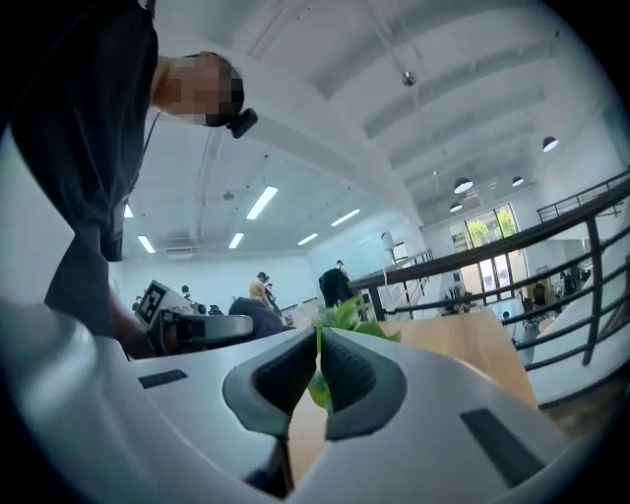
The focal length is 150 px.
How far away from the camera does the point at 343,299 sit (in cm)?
222.8

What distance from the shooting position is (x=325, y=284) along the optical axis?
2.257m

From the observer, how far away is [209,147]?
1606 millimetres

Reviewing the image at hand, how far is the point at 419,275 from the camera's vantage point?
2.247 feet

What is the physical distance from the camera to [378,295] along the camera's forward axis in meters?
0.875

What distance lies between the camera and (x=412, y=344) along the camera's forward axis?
0.445 metres

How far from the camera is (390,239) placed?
0.816 m

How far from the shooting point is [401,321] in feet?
2.228
